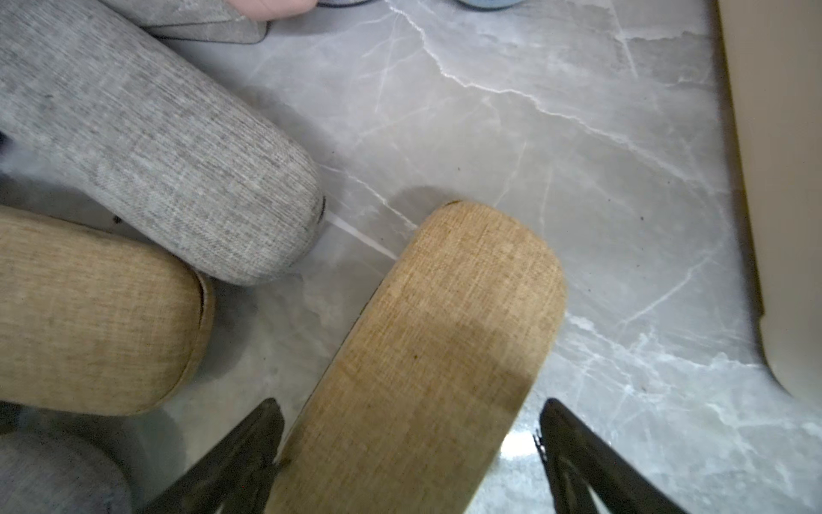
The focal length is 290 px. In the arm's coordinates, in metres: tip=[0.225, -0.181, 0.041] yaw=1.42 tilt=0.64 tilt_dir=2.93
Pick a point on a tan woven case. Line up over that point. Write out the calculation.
Tan woven case: pixel (422, 356)
Going straight down, the gripper lands at: (409, 416)
Error right in the image ≈ 0.004 m
Error up in the image ≈ 0.019 m
Image right, in the arm's axes = (cos(yaw), sin(yaw)) = (cos(1.42), sin(1.42)) = (0.150, 0.989)
Image up, in the arm's axes = (-sin(yaw), cos(yaw)) = (-0.989, 0.150)
Move = error right × image right + error up × image up = 0.004 × (0.150, 0.989) + 0.019 × (-0.989, 0.150) = (-0.018, 0.007) m
Goal = tip + move = (0.225, -0.181) + (-0.018, 0.007) = (0.207, -0.174) m
Length of the move = √((-0.018)² + 0.007²) = 0.019 m
Lined up before moving (within 0.02 m)? 0.019 < 0.02, so yes
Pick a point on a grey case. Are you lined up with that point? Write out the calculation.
Grey case: pixel (155, 155)
Going straight down, the gripper lands at: (409, 416)
Error right in the image ≈ -0.088 m
Error up in the image ≈ 0.083 m
Image right, in the arm's axes = (cos(yaw), sin(yaw)) = (cos(1.42), sin(1.42)) = (0.150, 0.989)
Image up, in the arm's axes = (-sin(yaw), cos(yaw)) = (-0.989, 0.150)
Move = error right × image right + error up × image up = -0.088 × (0.150, 0.989) + 0.083 × (-0.989, 0.150) = (-0.095, -0.075) m
Goal = tip + move = (0.225, -0.181) + (-0.095, -0.075) = (0.130, -0.256) m
Length of the move = √((-0.095)² + (-0.075)²) = 0.121 m
Lined up (within 0.02 m)? 0.121 ≥ 0.02, so no
